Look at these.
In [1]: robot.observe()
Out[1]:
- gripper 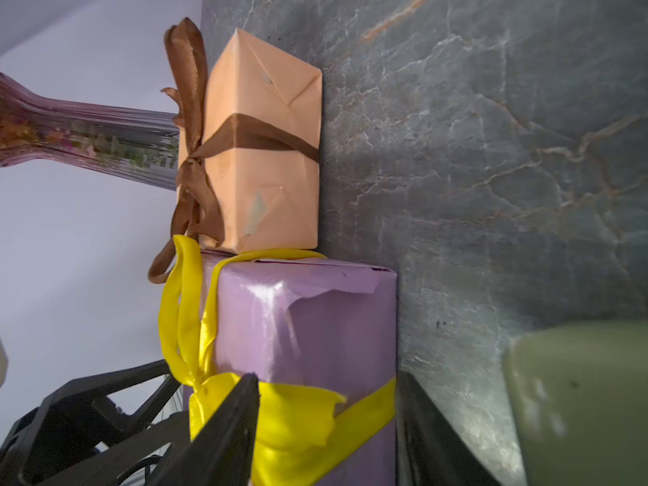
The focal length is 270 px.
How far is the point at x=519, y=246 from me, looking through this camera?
Approximately 4.2 in

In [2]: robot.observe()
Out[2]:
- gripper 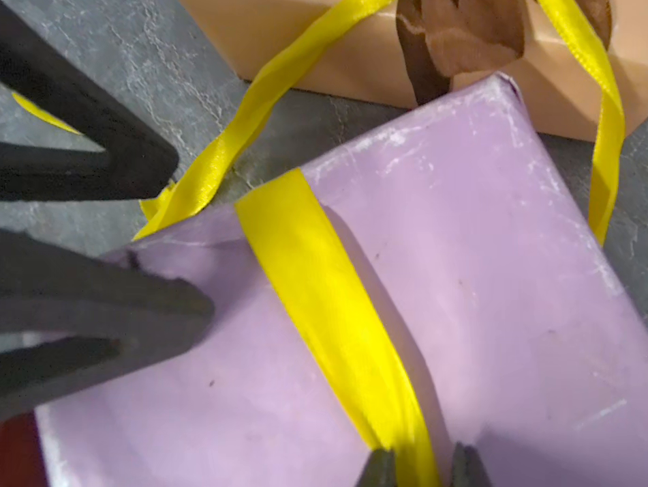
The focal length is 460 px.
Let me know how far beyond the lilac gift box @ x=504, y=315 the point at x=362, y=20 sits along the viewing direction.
Approximately 1.8 in

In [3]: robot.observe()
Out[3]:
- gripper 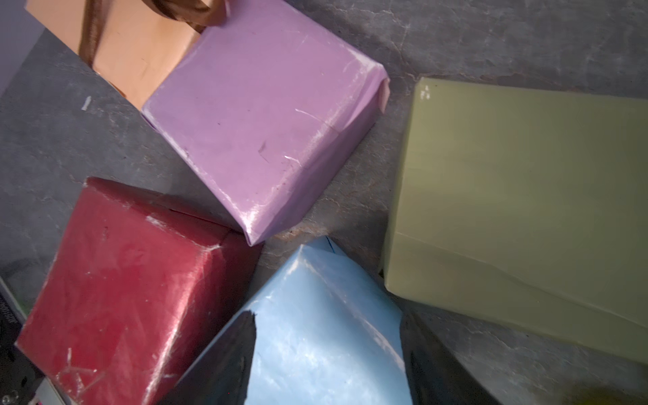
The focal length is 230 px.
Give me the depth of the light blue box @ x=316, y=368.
Approximately 4.9 in

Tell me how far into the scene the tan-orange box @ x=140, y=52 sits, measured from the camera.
Approximately 7.9 in

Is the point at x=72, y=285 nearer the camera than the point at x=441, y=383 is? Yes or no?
No

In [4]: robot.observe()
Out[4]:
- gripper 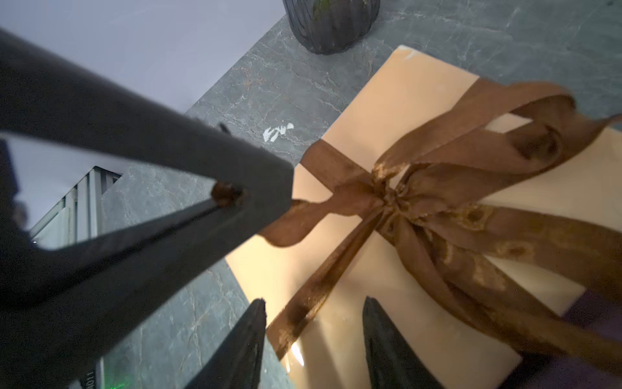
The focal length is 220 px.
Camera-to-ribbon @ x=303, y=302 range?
Approximately 4.1 in

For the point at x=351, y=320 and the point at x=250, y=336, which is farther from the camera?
The point at x=351, y=320

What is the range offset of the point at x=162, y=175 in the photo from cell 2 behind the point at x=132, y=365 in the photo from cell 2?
Approximately 1.3 in

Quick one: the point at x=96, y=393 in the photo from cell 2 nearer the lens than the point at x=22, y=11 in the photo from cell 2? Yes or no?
Yes

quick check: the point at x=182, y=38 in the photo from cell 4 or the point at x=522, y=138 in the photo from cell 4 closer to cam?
The point at x=522, y=138 in the photo from cell 4

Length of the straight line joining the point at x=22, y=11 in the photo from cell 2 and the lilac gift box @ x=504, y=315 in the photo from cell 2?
Approximately 10.7 in

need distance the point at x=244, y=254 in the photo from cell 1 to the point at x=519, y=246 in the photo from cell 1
Approximately 5.1 in

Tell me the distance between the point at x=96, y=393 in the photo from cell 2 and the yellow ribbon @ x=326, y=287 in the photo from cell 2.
Approximately 2.2 in

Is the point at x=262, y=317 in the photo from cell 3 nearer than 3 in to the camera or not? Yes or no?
No

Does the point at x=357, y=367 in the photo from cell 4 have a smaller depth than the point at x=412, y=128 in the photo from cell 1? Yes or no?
Yes

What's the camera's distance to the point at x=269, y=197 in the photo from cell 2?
Approximately 4.4 in

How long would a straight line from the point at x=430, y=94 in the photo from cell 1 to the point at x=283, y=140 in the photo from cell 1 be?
Approximately 3.4 in

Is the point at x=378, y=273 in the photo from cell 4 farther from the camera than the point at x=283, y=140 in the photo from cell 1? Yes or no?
No

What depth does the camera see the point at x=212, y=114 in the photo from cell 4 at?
Approximately 11.9 in

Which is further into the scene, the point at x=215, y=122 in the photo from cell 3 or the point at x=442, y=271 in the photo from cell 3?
The point at x=215, y=122 in the photo from cell 3

